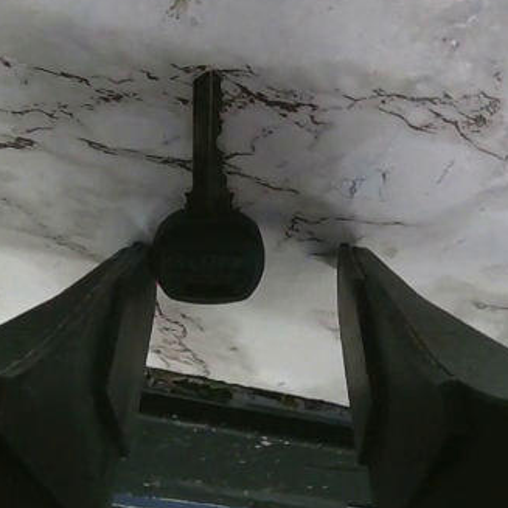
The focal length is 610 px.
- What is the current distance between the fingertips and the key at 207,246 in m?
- 0.015 meters.
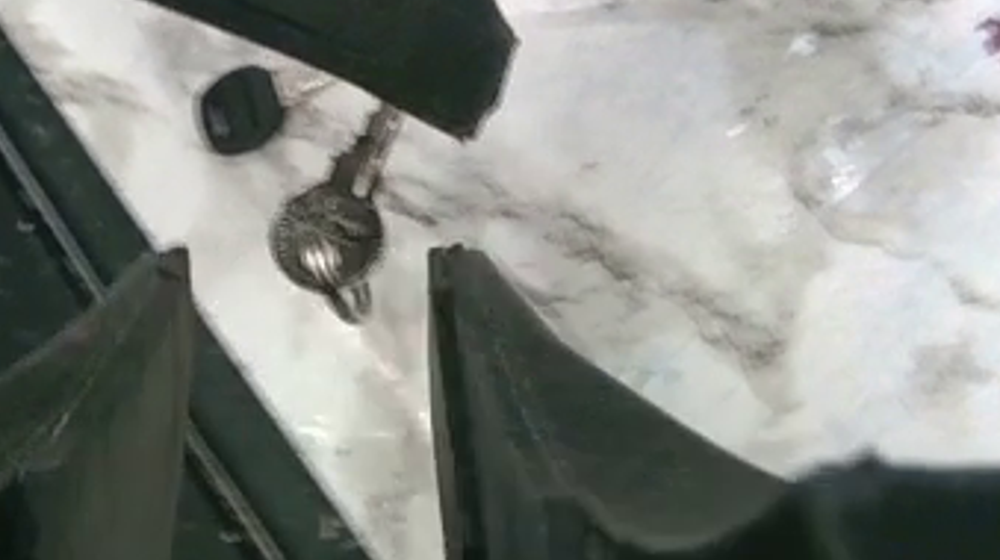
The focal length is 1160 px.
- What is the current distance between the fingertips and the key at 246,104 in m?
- 0.210 meters.
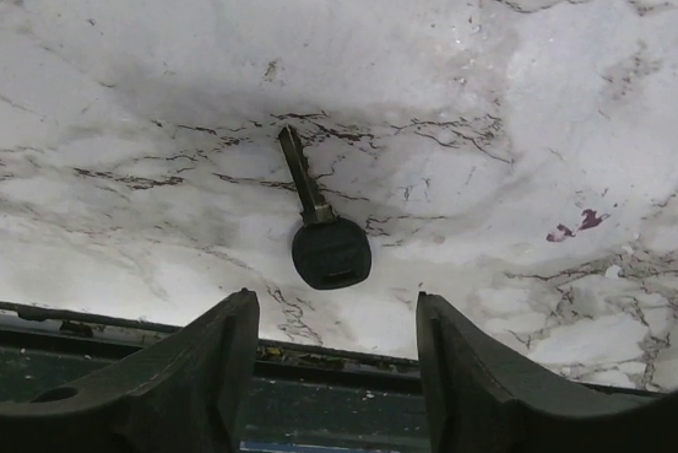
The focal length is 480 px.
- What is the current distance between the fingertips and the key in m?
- 0.021 meters.
